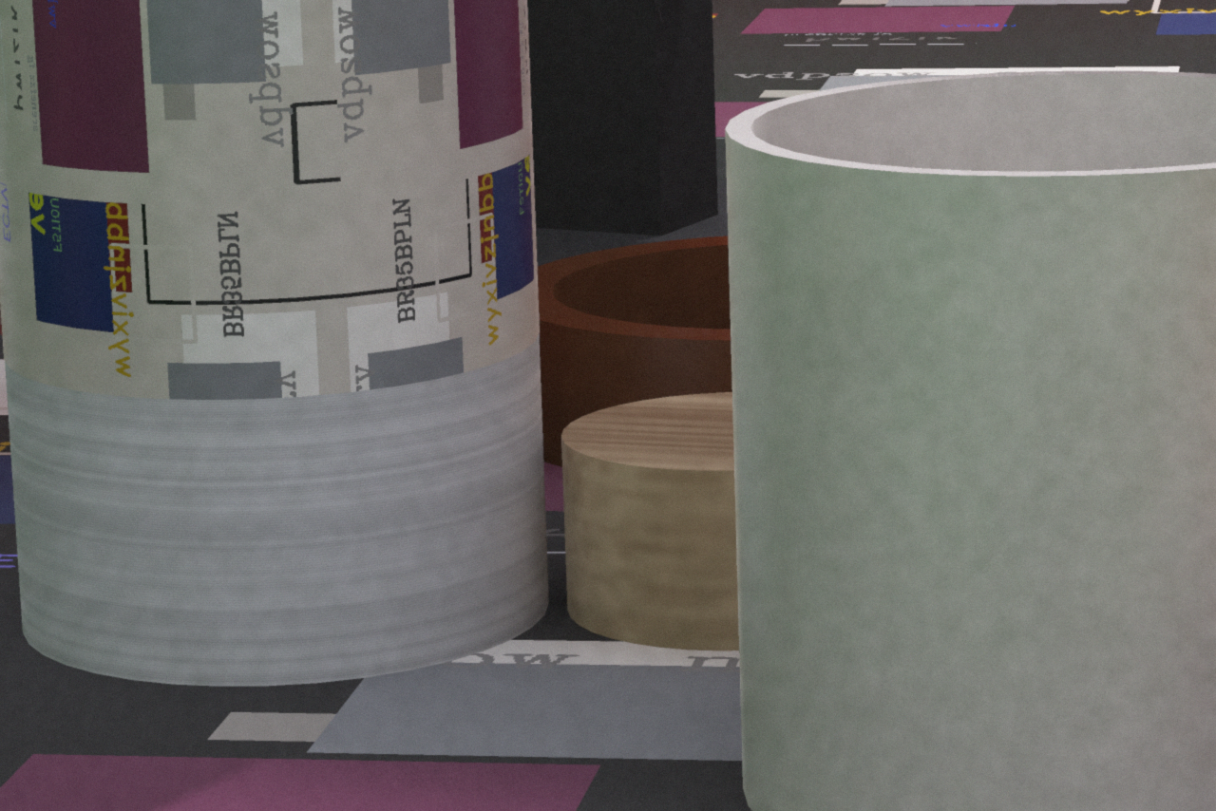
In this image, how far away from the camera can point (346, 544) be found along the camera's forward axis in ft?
1.856

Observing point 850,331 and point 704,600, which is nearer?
point 850,331

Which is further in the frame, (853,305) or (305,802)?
(305,802)

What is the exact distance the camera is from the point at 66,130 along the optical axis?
0.560m

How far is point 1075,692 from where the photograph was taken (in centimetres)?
47.2

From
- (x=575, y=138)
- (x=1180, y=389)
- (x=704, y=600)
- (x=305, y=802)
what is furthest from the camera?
(x=575, y=138)

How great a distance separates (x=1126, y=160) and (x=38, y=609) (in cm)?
16.6

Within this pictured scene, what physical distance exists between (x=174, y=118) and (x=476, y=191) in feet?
0.144

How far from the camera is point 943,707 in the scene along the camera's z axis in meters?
0.477

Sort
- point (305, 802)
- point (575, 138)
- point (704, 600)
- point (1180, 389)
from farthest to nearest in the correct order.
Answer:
point (575, 138)
point (704, 600)
point (305, 802)
point (1180, 389)

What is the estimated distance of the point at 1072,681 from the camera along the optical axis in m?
0.472

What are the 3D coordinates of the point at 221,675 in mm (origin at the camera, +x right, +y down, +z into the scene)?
(-53, 37, 568)

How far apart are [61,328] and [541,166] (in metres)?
0.285

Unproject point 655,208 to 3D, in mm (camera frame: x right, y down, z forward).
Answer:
(9, -39, 833)

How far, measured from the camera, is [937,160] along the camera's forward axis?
534 millimetres

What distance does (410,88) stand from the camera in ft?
1.830

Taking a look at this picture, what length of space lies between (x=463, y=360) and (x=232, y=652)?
5.1 cm

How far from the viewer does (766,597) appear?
496mm

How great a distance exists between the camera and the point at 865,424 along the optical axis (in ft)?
1.557

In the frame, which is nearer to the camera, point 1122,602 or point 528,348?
point 1122,602

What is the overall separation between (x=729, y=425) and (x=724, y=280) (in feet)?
0.494

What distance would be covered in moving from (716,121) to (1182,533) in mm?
579

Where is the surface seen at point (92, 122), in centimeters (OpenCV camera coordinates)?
(-6.9, -3.8, 55.7)
